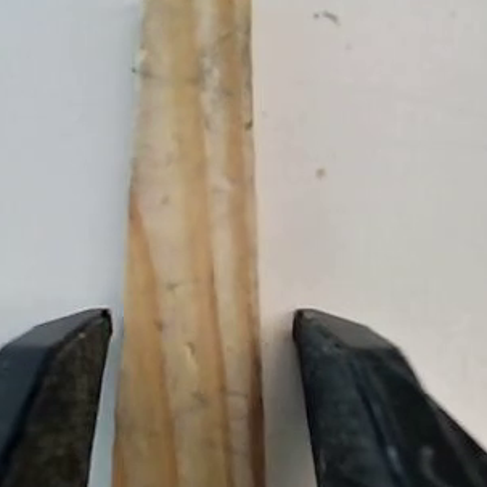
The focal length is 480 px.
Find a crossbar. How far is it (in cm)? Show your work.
Pixel: (193, 177)
Opposite edges: (124, 294), (257, 294)
Size in pixels = 257 - 124 = 133 px
True size ≈ 2.6 cm
Distance = focal length · true size / size in pixels = 480 · 2.6 / 133 = 9.4 cm
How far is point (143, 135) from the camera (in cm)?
10.4
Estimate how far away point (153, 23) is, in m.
0.110
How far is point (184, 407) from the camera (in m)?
0.090
